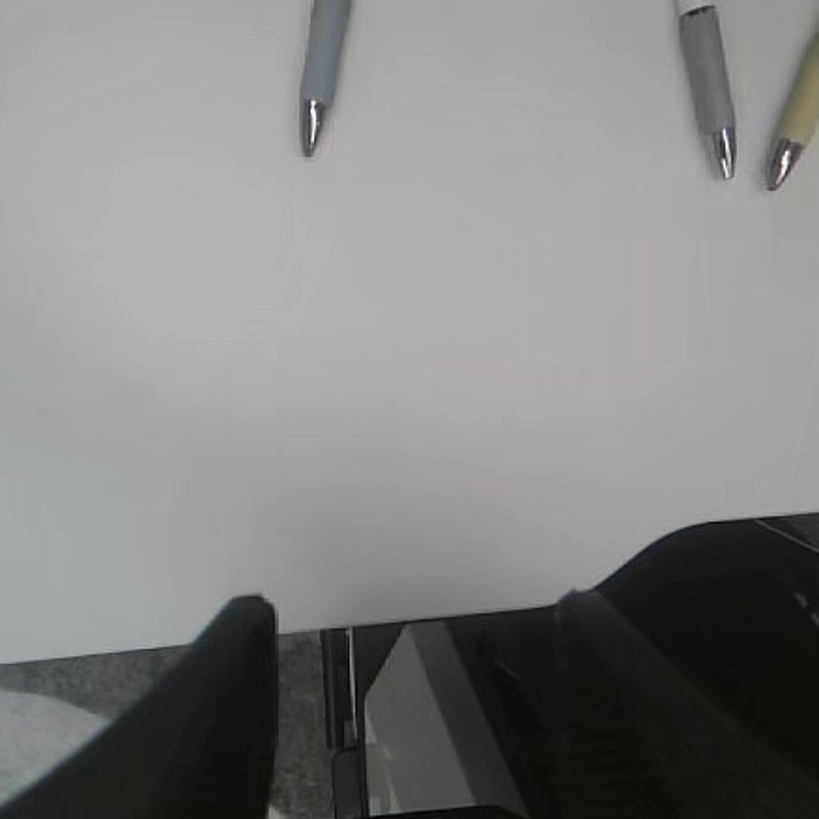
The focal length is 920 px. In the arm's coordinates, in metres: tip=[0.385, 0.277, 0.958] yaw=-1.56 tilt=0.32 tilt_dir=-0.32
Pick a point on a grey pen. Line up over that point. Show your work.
Grey pen: pixel (318, 79)
Where the gripper would land: (345, 478)
Offset right in the image ≈ -0.010 m
Offset up in the image ≈ 0.128 m
Image right, in the arm's axes = (cos(yaw), sin(yaw)) = (cos(-1.56), sin(-1.56)) = (0.011, -1.000)
Image up, in the arm's axes = (-sin(yaw), cos(yaw)) = (1.000, 0.011)
Move = offset right × image right + offset up × image up = -0.010 × (0.011, -1.000) + 0.128 × (1.000, 0.011) = (0.128, 0.011) m
New position = tip + move = (0.385, 0.277) + (0.128, 0.011) = (0.513, 0.288) m
Length of the move = √(0.128² + 0.011²) = 0.128 m
Lined up to begin with (within 0.02 m)? 0.128 ≥ 0.02, so no
